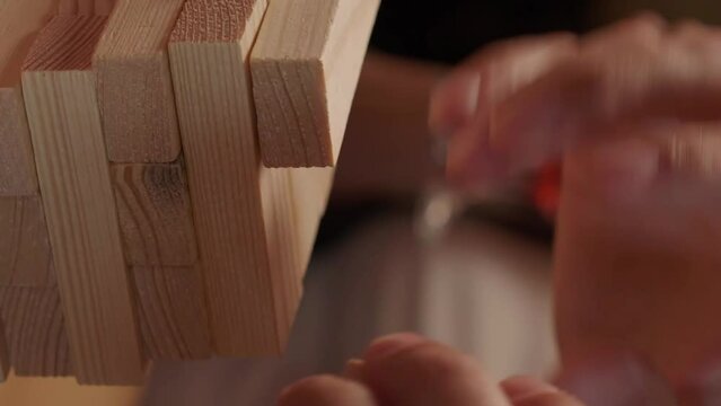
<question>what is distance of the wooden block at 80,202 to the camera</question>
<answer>363 millimetres</answer>
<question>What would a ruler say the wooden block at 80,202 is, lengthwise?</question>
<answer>77 millimetres</answer>
